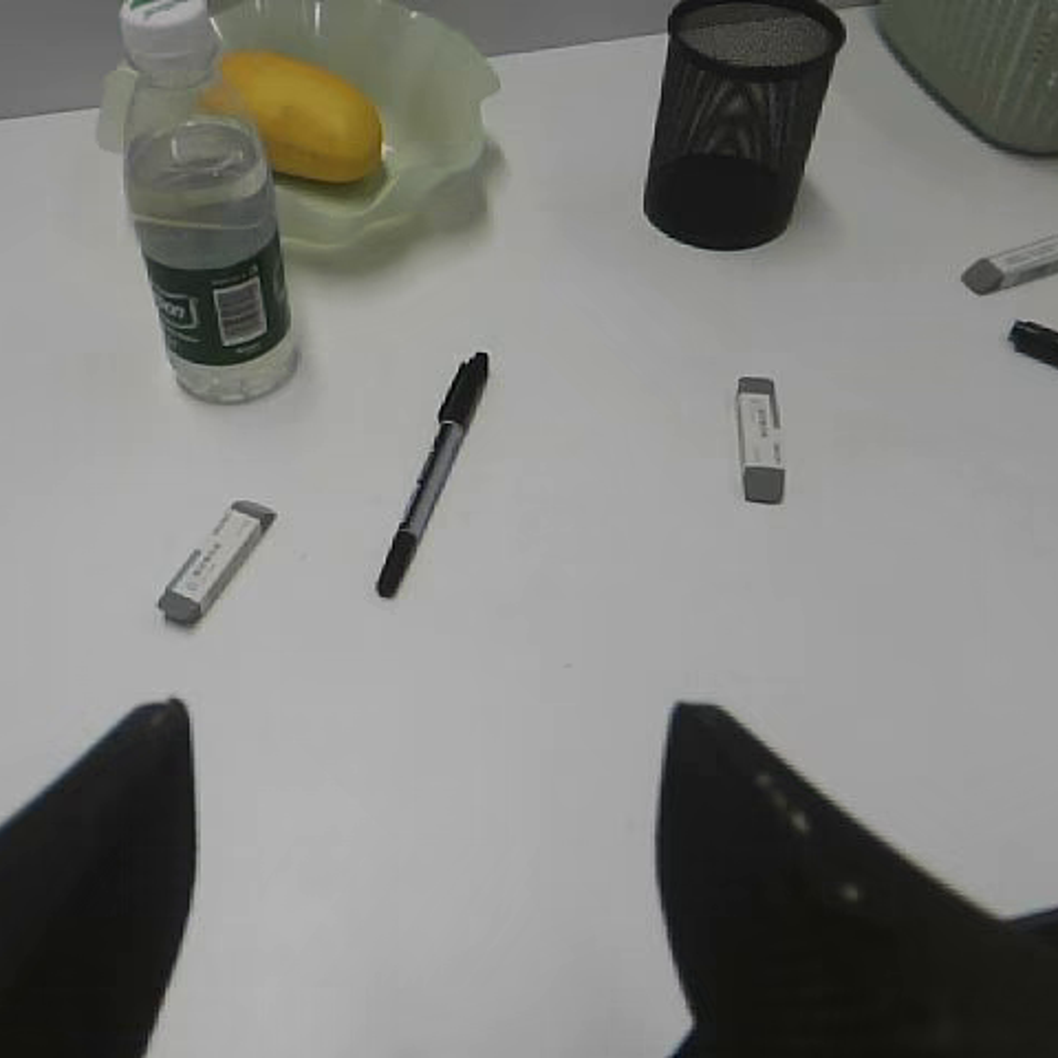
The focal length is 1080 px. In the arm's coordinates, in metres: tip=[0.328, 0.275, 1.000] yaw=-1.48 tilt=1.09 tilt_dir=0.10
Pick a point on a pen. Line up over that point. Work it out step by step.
Pen: at (455, 417)
Going straight down, the gripper lands: below the picture
Gap right in the picture ≈ 0.016 m
Gap up in the picture ≈ 0.282 m
Picture right, in the arm's axes = (cos(yaw), sin(yaw)) = (cos(-1.48), sin(-1.48)) = (0.091, -0.996)
Picture up, in the arm's axes = (-sin(yaw), cos(yaw)) = (0.996, 0.091)
Move = gap right × picture right + gap up × picture up = 0.016 × (0.091, -0.996) + 0.282 × (0.996, 0.091) = (0.282, 0.010) m
Goal = tip + move = (0.328, 0.275) + (0.282, 0.010) = (0.610, 0.285) m
Length of the move = √(0.282² + 0.010²) = 0.282 m
Lined up before the move (within 0.02 m)? 0.282 ≥ 0.02, so no
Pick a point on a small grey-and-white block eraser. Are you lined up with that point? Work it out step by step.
Small grey-and-white block eraser: at (219, 556)
Going straight down, the gripper lands: below the picture
Gap right in the picture ≈ -0.079 m
Gap up in the picture ≈ 0.206 m
Picture right, in the arm's axes = (cos(yaw), sin(yaw)) = (cos(-1.48), sin(-1.48)) = (0.091, -0.996)
Picture up, in the arm's axes = (-sin(yaw), cos(yaw)) = (0.996, 0.091)
Move = gap right × picture right + gap up × picture up = -0.079 × (0.091, -0.996) + 0.206 × (0.996, 0.091) = (0.198, 0.097) m
Goal = tip + move = (0.328, 0.275) + (0.198, 0.097) = (0.526, 0.372) m
Length of the move = √(0.198² + 0.097²) = 0.220 m
Lined up (within 0.02 m)? 0.220 ≥ 0.02, so no
